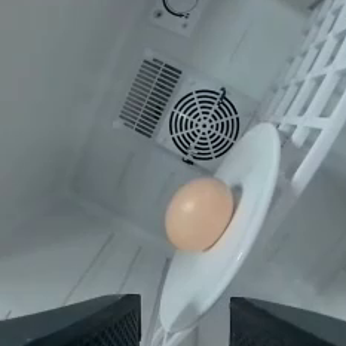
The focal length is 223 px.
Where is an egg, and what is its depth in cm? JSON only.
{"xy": [198, 213], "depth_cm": 13.2}
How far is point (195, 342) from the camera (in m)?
0.199
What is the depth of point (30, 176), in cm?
19.5
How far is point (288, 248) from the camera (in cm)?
29.6
